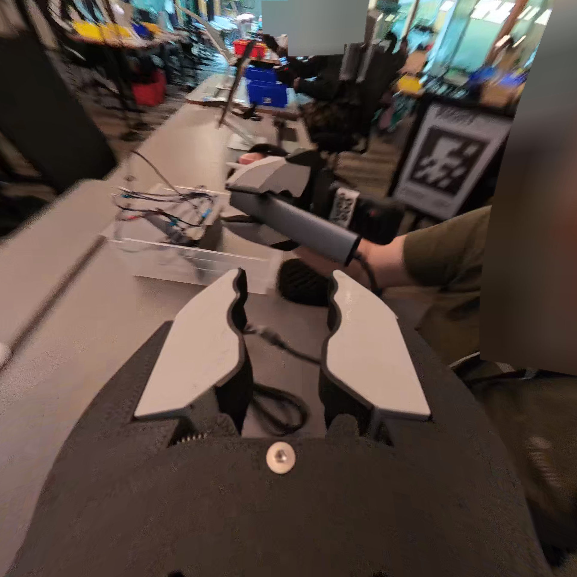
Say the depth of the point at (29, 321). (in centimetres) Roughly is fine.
39 centimetres
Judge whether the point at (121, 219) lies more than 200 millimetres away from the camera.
yes
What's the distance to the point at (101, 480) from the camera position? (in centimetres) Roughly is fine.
5 centimetres
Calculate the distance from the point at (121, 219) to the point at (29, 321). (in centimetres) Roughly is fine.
22 centimetres
